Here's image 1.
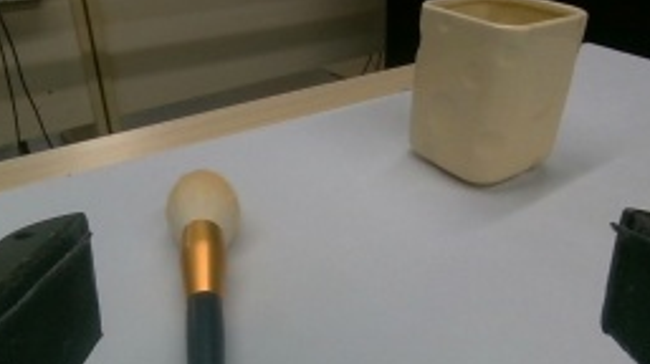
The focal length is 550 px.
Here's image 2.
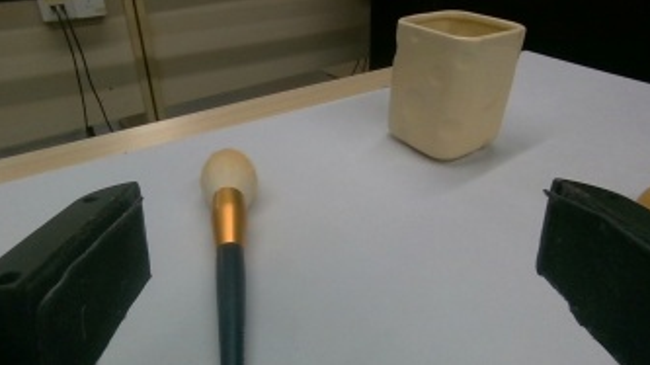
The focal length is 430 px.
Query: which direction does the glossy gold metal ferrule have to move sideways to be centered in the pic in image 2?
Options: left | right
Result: right
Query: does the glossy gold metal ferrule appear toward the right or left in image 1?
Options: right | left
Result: left
